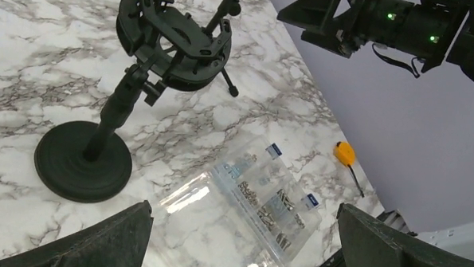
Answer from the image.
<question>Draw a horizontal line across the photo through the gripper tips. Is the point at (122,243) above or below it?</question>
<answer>below</answer>
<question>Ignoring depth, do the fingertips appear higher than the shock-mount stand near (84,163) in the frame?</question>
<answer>no</answer>
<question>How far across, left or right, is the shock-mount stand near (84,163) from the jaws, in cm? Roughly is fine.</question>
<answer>left by 20</answer>
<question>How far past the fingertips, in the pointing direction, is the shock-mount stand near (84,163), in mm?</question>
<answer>169</answer>
